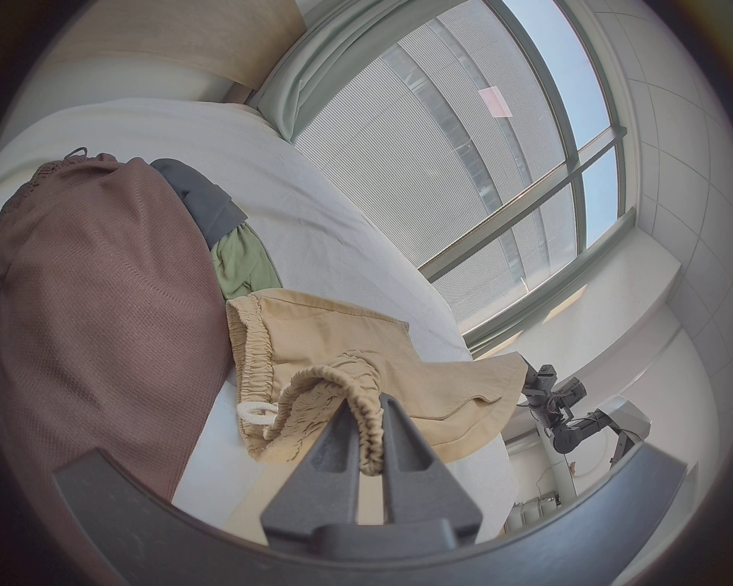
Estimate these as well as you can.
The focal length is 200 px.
Q1. Tell me the distance from the viewpoint to the surface at (419, 317).
A1. about 2.5 ft

Q2. Tell me the distance from the viewpoint to the surface at (483, 271).
A2. about 5.0 ft

Q3. Tell me the distance from the viewpoint to the surface at (500, 202).
A3. about 4.0 ft

Q4. Tell me the distance from the viewpoint to the surface at (328, 126).
A4. about 2.8 ft

Q5. Tell me the distance from the viewpoint to the surface at (409, 251).
A5. about 4.8 ft

Q6. Tell me the distance from the viewpoint to the surface at (278, 248).
A6. about 1.1 ft

